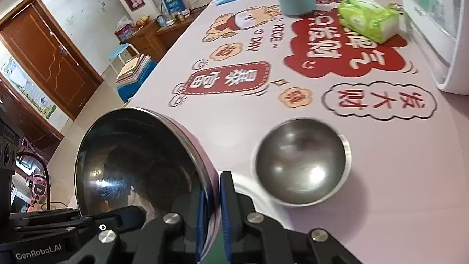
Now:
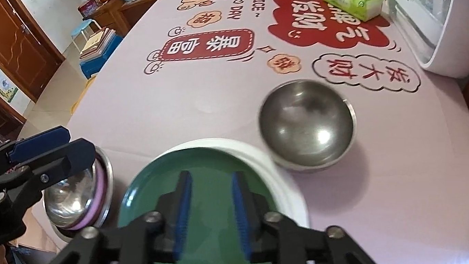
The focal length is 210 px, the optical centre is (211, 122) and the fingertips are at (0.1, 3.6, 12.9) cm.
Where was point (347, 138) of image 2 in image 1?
[338, 177]
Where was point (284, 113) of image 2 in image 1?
[280, 151]
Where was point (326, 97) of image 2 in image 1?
[321, 134]
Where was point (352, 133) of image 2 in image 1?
[343, 172]
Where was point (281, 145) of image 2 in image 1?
[275, 183]
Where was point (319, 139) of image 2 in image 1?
[313, 176]
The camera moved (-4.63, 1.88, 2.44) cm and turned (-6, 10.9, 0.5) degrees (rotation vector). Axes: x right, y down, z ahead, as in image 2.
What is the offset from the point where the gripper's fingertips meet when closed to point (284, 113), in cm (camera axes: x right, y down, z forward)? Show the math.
Match in image 1: (280, 151)
Lens distortion: small
Corrected for the turn = (280, 151) rotated by (6, -10.9, -0.5) degrees = (238, 128)
Parallax in x = 238 − 284 = -46 px
Pixels from centre = 238 − 211 = 27 px
Depth = (focal length × move right − pixels from centre × move ahead) ÷ parallax = (210 × (-4.63) − 27 × 2.44) ÷ (-46) = (-972.3 − 65.88) ÷ (-46) = -1038.18 ÷ (-46) = 22.6 cm
Right of the camera ≈ 8.2 cm
Down from the camera ≈ -1.0 cm
From the fingertips = (right, down, depth) − fingertips = (8.2, -1.0, 22.6) − (0.1, 3.6, 12.9) = (8.1, -4.6, 9.7) cm
Between the fingers? no
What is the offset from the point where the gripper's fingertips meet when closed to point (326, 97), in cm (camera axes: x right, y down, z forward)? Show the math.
Match in image 1: (321, 134)
Lens distortion: significant, but it mostly cancels in the depth
Corrected for the turn = (321, 134) rotated by (6, -10.9, -0.5) degrees = (274, 111)
Parallax in x = 274 − 326 = -52 px
Pixels from centre = 274 − 211 = 63 px
Depth = (focal length × move right − pixels from centre × move ahead) ÷ parallax = (210 × (-4.63) − 63 × 2.44) ÷ (-52) = (-972.3 − 153.72) ÷ (-52) = -1126.02 ÷ (-52) = 21.7 cm
Right of the camera ≈ 13.3 cm
Down from the camera ≈ -2.8 cm
From the fingertips = (right, down, depth) − fingertips = (13.3, -2.8, 21.7) − (0.1, 3.6, 12.9) = (13.2, -6.4, 8.8) cm
Between the fingers? no
